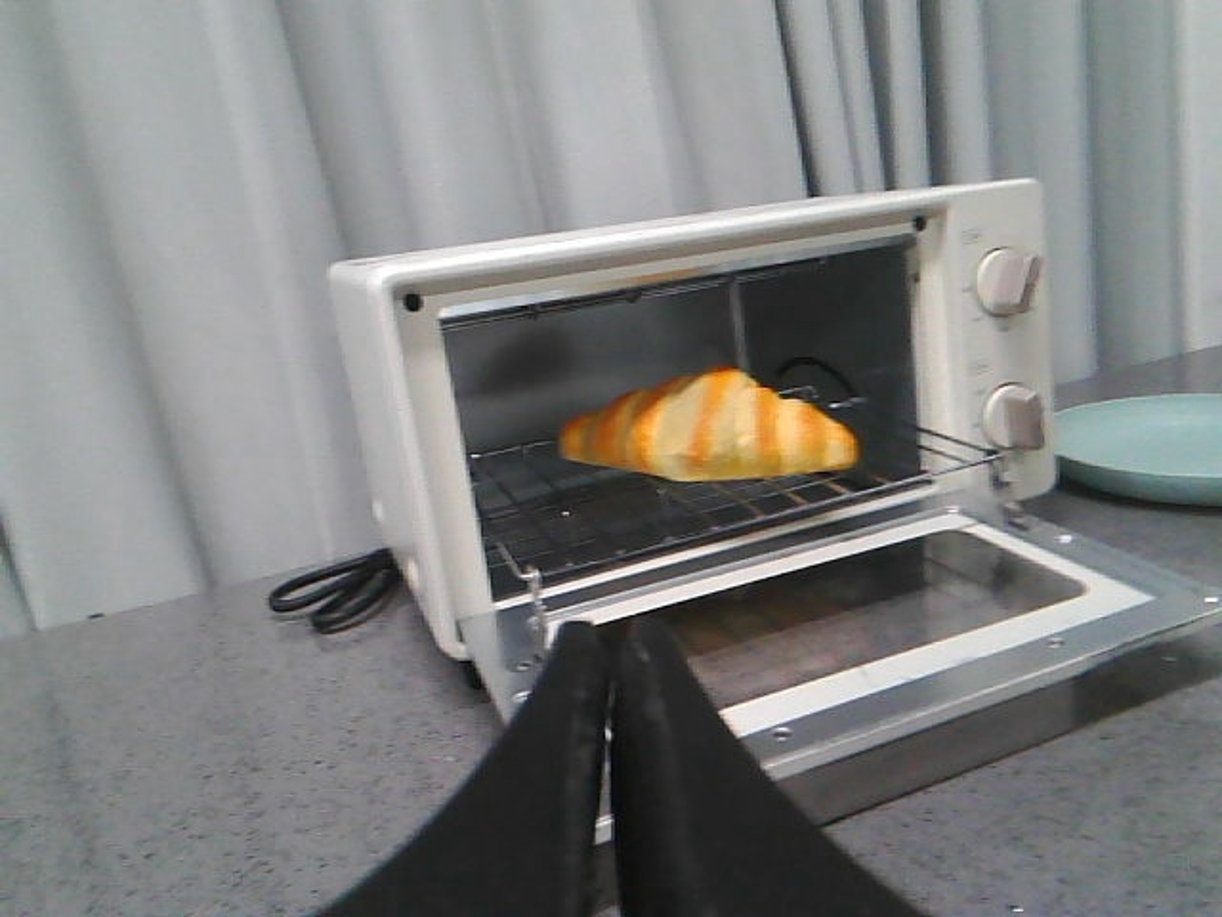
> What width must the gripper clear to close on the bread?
5.4 cm
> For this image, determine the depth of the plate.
66.2 cm
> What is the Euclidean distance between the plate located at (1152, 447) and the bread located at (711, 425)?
38.5 cm
